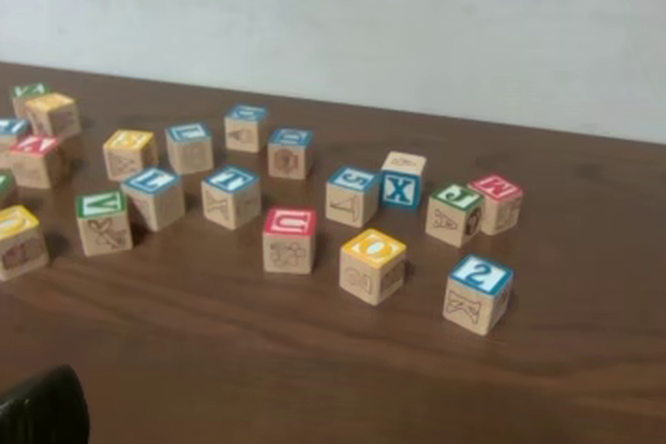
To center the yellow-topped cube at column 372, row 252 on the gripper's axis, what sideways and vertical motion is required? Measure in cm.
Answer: 0.6 cm left, 11.1 cm down
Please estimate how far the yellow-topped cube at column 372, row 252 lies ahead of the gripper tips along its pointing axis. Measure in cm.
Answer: 24.5 cm
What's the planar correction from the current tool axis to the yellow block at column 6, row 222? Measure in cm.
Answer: 22.9 cm left, 9.6 cm down
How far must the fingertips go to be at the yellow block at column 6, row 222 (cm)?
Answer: 35.3 cm
